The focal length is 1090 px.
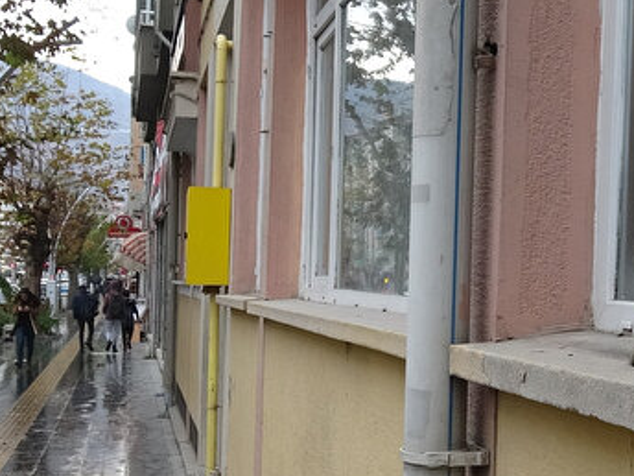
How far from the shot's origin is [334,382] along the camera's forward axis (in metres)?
4.14

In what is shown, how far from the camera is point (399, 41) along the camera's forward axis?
14.8 feet

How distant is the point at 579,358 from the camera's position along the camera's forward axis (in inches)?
83.2

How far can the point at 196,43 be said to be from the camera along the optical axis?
14259 mm

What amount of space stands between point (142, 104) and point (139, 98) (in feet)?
2.27

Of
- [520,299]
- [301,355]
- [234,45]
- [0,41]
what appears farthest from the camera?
[0,41]

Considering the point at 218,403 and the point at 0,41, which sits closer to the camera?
the point at 218,403

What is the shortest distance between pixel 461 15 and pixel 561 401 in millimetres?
1096

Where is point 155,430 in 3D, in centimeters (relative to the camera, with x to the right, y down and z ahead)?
(-215, 263, 1542)

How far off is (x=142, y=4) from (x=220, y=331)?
1645 cm

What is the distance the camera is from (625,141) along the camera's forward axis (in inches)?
102

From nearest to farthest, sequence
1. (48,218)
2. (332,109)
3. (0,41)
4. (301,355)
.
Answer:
(301,355), (332,109), (0,41), (48,218)

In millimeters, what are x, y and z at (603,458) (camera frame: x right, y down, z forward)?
(532, 413, 1975)

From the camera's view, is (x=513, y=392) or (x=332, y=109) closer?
(x=513, y=392)

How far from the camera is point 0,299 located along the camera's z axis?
43.9 m

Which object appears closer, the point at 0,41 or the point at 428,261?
the point at 428,261

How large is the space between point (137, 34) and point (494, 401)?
22.1 m

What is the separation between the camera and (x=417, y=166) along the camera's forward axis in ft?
8.72

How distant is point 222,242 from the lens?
7.91m

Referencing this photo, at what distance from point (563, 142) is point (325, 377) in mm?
1935

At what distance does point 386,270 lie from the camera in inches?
179

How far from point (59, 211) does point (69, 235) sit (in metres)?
10.7

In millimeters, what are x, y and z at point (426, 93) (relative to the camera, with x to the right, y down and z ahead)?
(265, -348, 2640)
